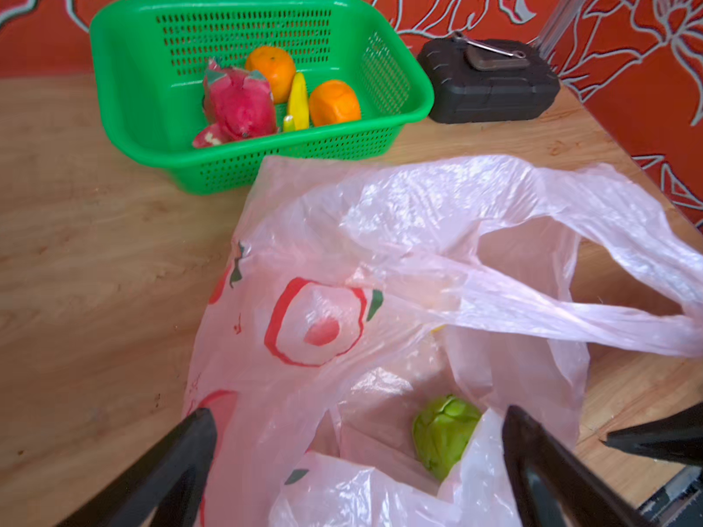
<question>How far back from the lens is point x=382, y=110?
[A] 121 centimetres
[B] 195 centimetres
[C] 75 centimetres
[D] 46 centimetres</question>
<answer>D</answer>
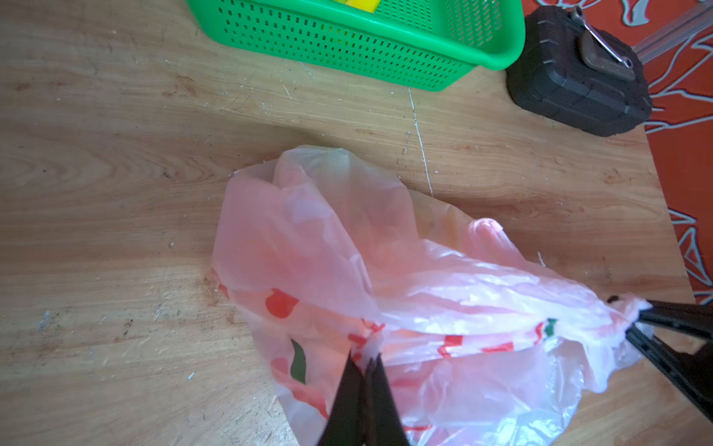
<question>How far back from the lens is point x=222, y=192?
[A] 11 centimetres
[B] 23 centimetres</question>
<answer>B</answer>
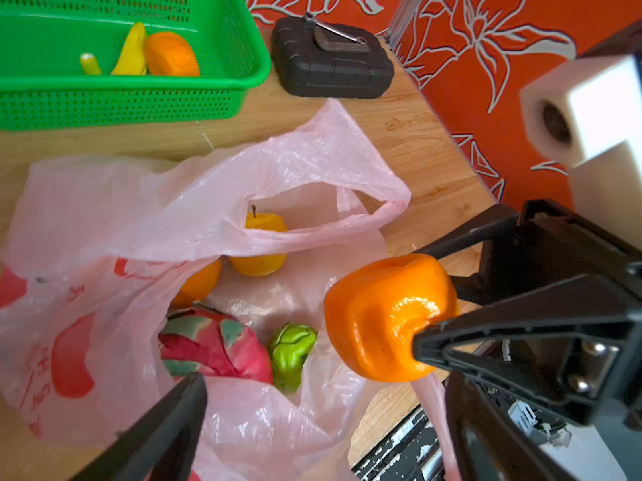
<question>How far back from the lens is point x=66, y=115?
[A] 32 centimetres
[B] 19 centimetres</question>
<answer>A</answer>
